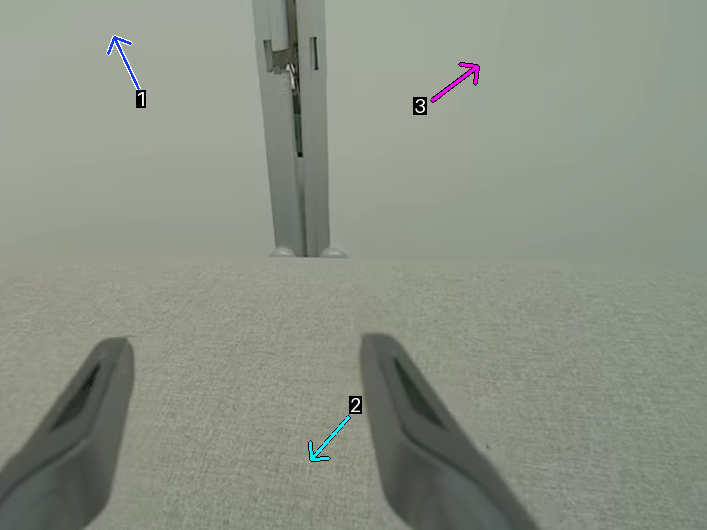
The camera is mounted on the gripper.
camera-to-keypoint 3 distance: 68cm
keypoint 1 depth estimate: 68cm
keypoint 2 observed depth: 27cm
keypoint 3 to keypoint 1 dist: 42cm
